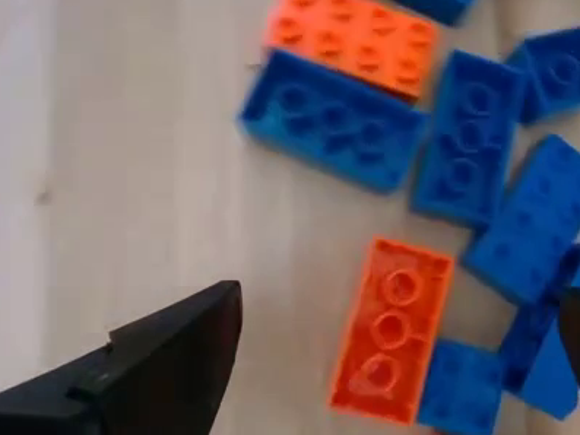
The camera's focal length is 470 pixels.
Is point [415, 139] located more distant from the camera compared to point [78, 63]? no
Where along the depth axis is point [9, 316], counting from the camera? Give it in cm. 19.0
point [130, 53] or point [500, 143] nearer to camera point [500, 143]
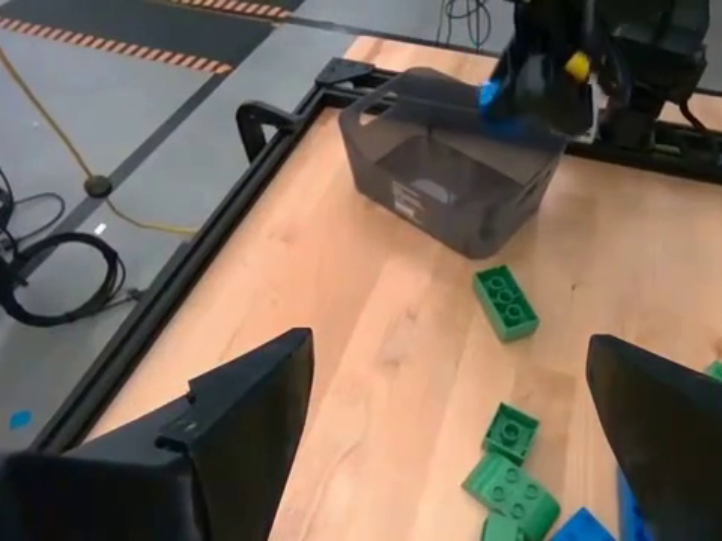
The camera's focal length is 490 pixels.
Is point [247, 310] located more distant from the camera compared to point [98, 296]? no
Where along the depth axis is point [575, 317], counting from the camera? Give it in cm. 41.6
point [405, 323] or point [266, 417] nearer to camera point [266, 417]
